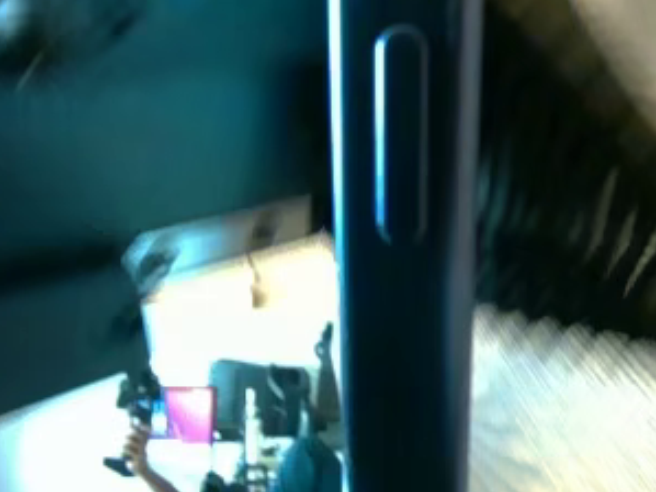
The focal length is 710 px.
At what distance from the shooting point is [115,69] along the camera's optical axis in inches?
4.02

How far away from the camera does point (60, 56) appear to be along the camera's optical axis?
9.9cm

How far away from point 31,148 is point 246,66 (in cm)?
3.1

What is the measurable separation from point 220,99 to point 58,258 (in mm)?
32

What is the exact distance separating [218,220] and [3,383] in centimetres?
3.9

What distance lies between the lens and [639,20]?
23.8cm

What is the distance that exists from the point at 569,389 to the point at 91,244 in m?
0.21

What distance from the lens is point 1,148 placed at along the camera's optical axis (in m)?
0.10

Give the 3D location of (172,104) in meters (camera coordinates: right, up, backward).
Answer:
(-0.022, 0.020, -0.107)

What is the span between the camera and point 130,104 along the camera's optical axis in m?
0.10

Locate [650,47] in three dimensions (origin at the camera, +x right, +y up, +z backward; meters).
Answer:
(0.108, 0.066, -0.229)

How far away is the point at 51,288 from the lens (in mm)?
104

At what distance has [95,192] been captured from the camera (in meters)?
0.11

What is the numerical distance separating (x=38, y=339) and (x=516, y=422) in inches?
9.91

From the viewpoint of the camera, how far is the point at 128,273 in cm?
11.0

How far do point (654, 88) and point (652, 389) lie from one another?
9.8 centimetres

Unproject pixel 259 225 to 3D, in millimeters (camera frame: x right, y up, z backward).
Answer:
(-11, 3, -123)

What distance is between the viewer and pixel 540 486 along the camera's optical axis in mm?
284
